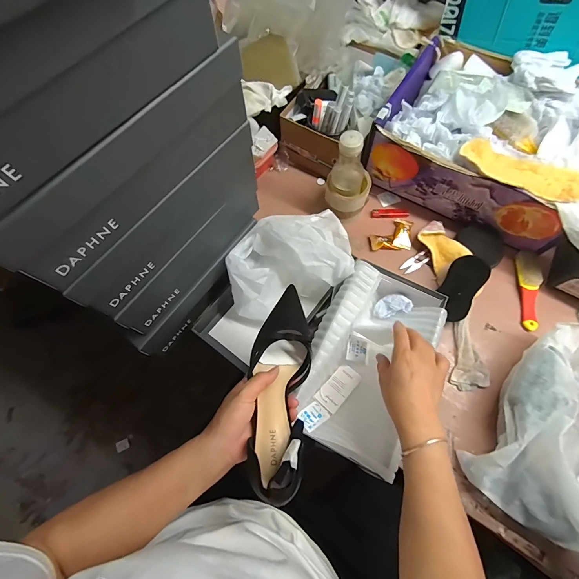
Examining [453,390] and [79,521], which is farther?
[453,390]

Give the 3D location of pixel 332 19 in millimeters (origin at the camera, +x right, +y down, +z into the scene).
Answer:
(83, -519, 596)

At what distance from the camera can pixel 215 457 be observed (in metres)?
0.347

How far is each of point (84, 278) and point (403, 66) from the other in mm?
769

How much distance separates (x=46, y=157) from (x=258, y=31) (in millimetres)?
610

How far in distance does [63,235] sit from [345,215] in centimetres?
49.5

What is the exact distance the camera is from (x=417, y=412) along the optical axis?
0.366 meters

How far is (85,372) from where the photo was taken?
1256mm

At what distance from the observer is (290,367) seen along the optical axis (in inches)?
17.04

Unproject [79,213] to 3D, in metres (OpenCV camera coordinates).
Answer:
(-0.188, -0.068, 0.277)

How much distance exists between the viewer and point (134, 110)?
270 mm

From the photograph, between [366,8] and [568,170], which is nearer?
[568,170]

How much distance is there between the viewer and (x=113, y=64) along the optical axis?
235 mm

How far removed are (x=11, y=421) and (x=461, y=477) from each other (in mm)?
1504

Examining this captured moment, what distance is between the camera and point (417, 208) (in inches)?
26.78

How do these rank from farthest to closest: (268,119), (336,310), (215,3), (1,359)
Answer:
(1,359)
(215,3)
(268,119)
(336,310)

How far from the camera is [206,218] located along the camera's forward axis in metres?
0.453

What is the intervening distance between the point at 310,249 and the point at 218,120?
0.789ft

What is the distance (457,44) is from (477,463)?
80.6cm

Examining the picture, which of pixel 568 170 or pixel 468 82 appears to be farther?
pixel 468 82

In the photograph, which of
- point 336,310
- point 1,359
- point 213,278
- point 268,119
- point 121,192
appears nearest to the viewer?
point 121,192

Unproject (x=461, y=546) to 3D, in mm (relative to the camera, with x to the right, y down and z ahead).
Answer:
(166, 248, 298)

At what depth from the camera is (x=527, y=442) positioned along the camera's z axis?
0.440 m
